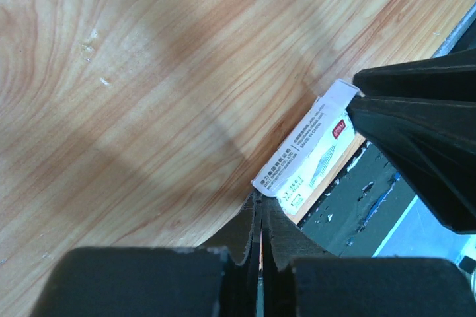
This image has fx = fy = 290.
Q1. Give me the longest visible dimension of the small white box. Answer in centimetres.
A1. 6.4

Q2. How far should the jaws open to grab the small white box? Answer in centimetres.
A2. 2.8

